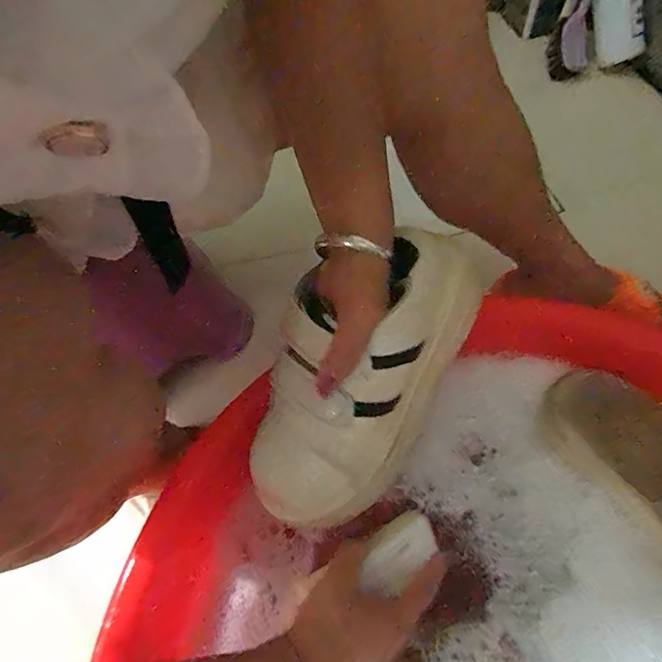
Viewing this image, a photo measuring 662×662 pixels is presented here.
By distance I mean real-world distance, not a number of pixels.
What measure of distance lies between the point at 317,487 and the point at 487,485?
165 millimetres

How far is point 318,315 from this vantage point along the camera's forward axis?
0.946 ft

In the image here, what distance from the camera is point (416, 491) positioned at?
36.3cm

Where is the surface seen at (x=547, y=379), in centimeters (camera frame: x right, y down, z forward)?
(20.3, 4.5, 39.4)

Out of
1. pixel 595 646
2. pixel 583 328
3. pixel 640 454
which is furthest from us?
pixel 583 328

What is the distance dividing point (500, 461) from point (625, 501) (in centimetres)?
9.7

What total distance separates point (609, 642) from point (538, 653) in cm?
5.0

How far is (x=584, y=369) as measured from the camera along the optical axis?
15.34 inches

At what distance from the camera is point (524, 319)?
40.6 centimetres

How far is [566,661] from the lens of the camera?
0.299 meters

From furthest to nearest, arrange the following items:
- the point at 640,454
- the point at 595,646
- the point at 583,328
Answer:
the point at 583,328 → the point at 640,454 → the point at 595,646

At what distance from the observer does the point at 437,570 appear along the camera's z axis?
33.7cm

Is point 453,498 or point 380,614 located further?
point 453,498

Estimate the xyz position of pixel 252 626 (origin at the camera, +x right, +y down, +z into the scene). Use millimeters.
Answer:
(-60, 228, 330)

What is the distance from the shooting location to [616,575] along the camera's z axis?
0.319m

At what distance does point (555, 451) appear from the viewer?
1.214 feet

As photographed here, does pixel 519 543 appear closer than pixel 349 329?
No

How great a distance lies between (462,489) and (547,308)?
0.189 meters

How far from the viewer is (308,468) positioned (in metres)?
0.293

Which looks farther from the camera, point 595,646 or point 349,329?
point 595,646

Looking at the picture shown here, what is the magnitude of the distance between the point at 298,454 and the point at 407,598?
5.84 inches

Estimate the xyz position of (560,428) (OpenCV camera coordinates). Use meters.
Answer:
(0.205, 0.087, 0.375)

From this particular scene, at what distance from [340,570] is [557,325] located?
29.0 centimetres
